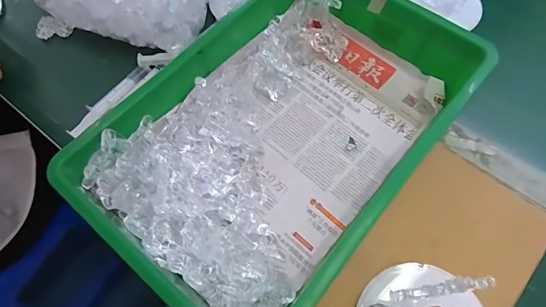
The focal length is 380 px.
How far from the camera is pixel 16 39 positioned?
22.63 inches

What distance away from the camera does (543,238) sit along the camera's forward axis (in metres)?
0.411

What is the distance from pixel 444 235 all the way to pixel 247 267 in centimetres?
22.0

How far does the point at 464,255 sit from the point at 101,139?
1.300 ft

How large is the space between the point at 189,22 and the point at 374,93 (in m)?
0.261

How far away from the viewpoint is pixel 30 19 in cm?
57.7

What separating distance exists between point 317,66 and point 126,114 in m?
0.255

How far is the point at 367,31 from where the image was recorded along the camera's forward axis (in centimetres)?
49.7

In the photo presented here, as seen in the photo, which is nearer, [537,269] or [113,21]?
[537,269]

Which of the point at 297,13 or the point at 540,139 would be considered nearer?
the point at 297,13

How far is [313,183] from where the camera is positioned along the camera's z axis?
440 mm

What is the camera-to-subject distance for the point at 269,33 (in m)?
0.496

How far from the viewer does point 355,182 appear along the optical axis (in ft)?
1.448

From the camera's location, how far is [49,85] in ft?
1.866

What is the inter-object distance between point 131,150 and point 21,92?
0.290 m

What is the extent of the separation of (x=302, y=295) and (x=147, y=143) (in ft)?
0.719

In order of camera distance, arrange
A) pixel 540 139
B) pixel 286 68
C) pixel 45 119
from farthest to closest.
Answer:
1. pixel 540 139
2. pixel 45 119
3. pixel 286 68

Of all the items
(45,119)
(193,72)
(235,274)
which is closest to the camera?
(235,274)

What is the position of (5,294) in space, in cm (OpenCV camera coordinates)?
(-52.0, 27.2, 71.3)

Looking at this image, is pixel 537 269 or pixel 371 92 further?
pixel 371 92

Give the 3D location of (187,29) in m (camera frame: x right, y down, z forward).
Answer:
(-0.115, -0.165, 0.500)

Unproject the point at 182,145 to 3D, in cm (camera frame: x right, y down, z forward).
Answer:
(-9.9, -0.9, 40.8)

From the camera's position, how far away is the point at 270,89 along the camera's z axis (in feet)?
1.593
